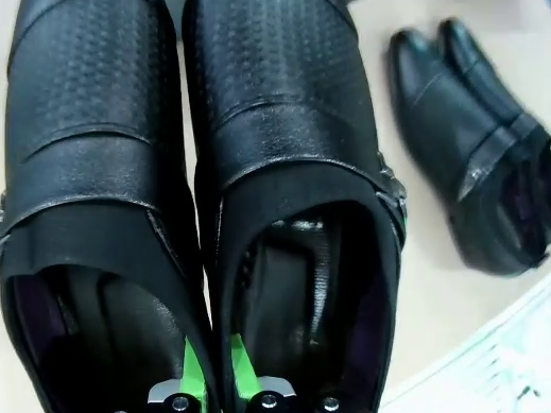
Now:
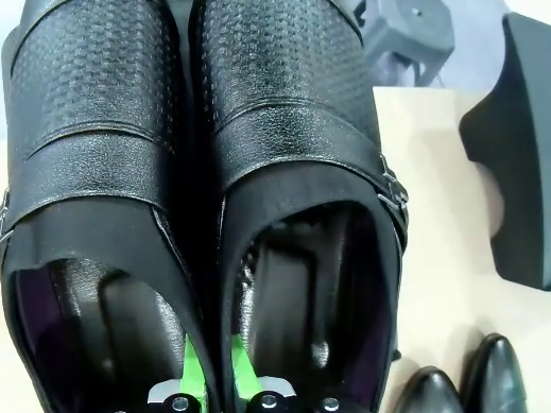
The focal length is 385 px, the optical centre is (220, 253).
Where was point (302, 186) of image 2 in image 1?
moved
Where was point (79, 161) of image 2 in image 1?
moved
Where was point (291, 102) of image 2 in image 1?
moved
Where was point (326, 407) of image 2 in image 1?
on the gripper
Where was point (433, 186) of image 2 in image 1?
out of view
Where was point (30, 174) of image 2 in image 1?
moved
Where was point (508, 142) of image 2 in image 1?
out of view
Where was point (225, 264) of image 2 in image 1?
on the gripper
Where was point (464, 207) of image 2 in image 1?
out of view
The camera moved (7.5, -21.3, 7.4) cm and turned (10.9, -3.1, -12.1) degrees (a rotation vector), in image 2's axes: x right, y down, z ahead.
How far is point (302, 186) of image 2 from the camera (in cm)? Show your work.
Same point in image 1: it moved, so can't triangulate
Estimated depth ≈ 10.4 cm
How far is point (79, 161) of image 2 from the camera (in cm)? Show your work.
Same point in image 1: it moved, so can't triangulate
Estimated depth ≈ 10.5 cm
